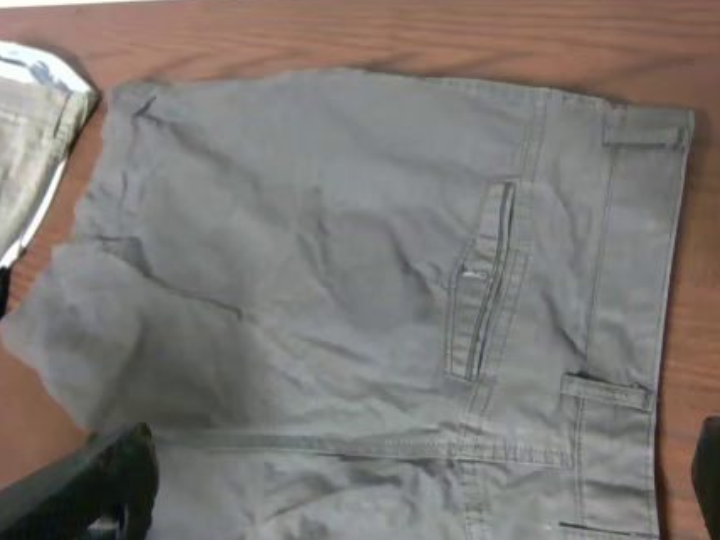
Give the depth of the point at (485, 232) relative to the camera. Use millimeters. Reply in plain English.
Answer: 361 mm.
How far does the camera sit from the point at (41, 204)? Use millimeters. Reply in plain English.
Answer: I'd estimate 569 mm.
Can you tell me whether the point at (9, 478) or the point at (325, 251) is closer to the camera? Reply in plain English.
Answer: That's the point at (325, 251).
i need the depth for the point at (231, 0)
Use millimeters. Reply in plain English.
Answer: 545 mm from the camera.
